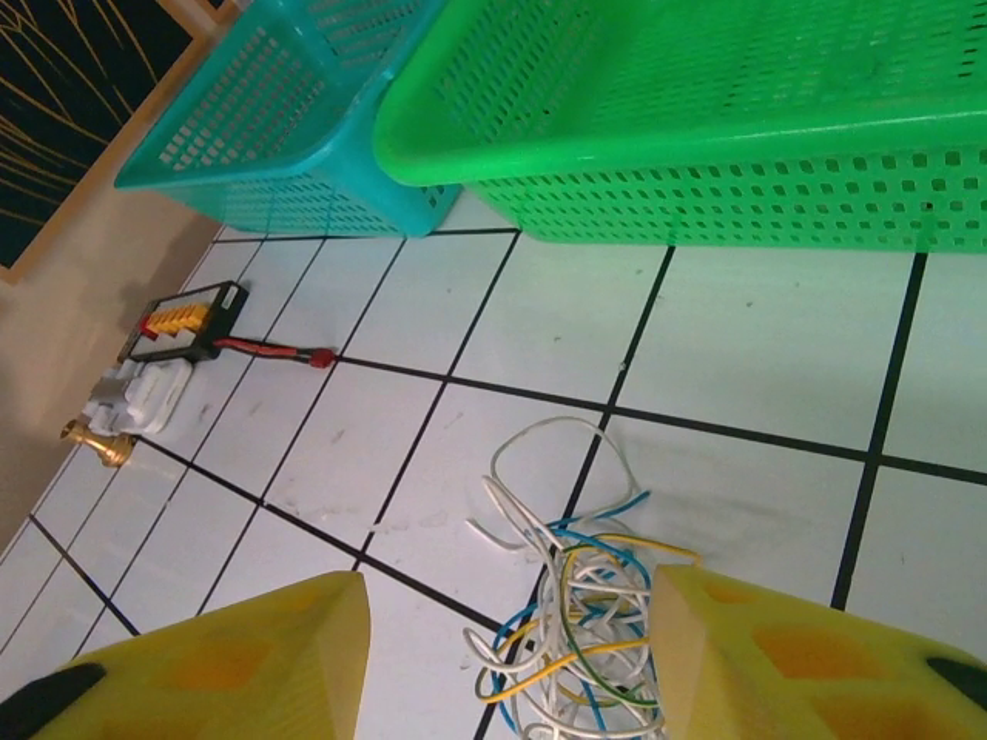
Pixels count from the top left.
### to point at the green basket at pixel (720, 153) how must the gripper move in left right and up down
6.2 cm to the right, 5.2 cm up

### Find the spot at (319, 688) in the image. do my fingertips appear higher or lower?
higher

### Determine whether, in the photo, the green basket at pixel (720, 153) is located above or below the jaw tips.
above

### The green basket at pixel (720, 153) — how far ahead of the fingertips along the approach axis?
11.3 cm

